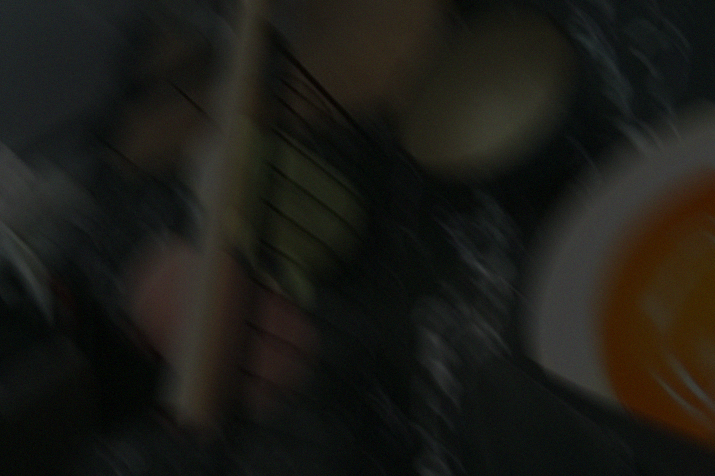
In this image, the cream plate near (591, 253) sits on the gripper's right.
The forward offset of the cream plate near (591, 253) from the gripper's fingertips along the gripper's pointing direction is 16.3 centimetres.
